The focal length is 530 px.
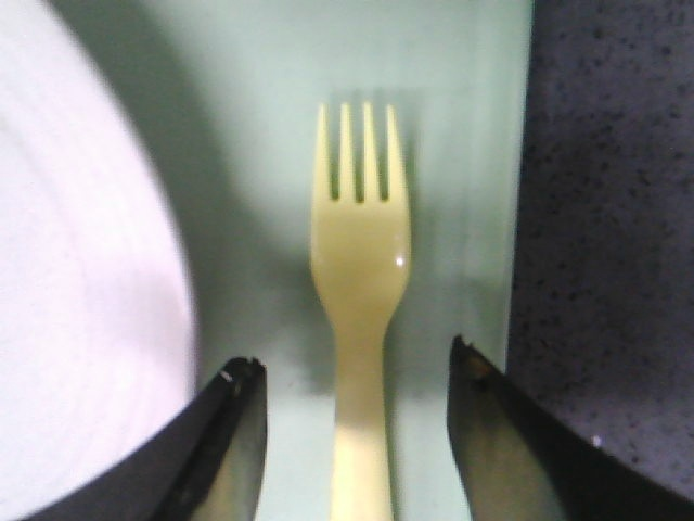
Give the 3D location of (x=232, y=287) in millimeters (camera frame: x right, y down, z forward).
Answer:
(-30, 11, 144)

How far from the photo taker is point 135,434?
0.144 metres

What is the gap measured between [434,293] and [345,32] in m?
0.069

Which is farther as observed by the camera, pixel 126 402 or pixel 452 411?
pixel 126 402

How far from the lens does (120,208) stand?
133 millimetres

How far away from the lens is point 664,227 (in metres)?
0.136

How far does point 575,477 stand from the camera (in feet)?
0.223

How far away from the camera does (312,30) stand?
0.129 meters

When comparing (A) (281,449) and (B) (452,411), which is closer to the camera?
(B) (452,411)

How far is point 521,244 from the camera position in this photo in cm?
13.9

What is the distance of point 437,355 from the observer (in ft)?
0.473

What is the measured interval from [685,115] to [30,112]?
0.160 metres

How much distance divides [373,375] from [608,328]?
6.3 cm

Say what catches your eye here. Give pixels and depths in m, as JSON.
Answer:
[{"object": "green tray", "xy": [455, 163], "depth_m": 0.133}, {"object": "fork", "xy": [359, 326], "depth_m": 0.140}, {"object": "plate", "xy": [76, 282], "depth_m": 0.146}]

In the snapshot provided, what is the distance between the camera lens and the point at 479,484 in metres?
0.094

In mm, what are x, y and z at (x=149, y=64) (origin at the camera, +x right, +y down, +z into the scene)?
(-48, -45, 133)
